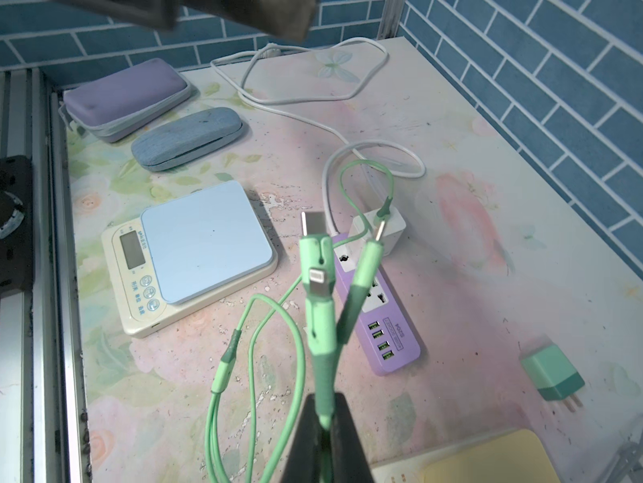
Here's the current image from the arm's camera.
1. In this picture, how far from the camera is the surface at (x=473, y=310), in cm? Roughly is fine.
Roughly 36 cm.
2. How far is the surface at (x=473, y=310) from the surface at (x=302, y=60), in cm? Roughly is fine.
Roughly 55 cm.
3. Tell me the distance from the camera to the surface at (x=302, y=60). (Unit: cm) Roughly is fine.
Roughly 59 cm.
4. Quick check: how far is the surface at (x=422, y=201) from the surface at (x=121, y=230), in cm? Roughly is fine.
Roughly 42 cm.
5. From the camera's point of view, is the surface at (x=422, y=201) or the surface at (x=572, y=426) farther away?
The surface at (x=422, y=201).
